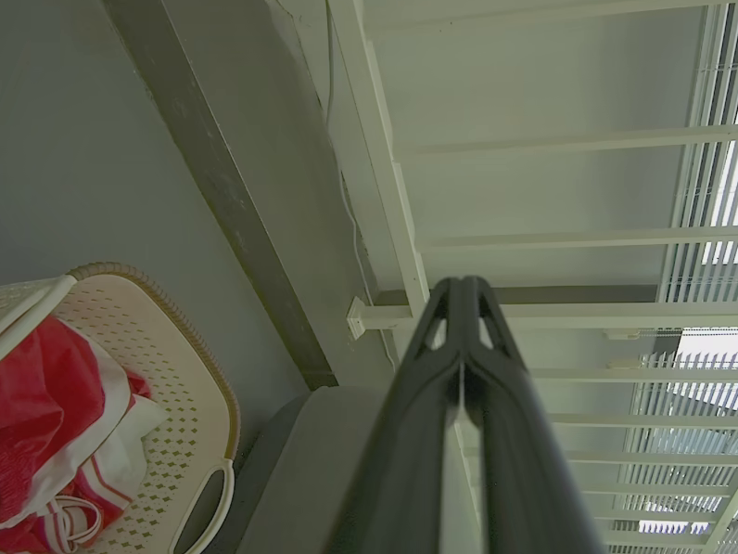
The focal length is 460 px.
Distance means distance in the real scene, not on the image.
[INFO] d(point <120, 551>, point <283, 373>): 454 mm
[INFO] point <149, 466> depth: 570 mm
[INFO] point <120, 551> depth (from camera): 495 mm
[INFO] point <206, 536> distance from point <370, 365>: 717 mm
[INFO] point <2, 24> observed depth: 477 mm
[INFO] farther object (point <283, 373> | point <370, 365>): Point <370, 365>
[INFO] dist point <2, 24> to point <208, 229>: 342 mm
[INFO] deeper of point <208, 229> and point <206, 536>: Point <208, 229>
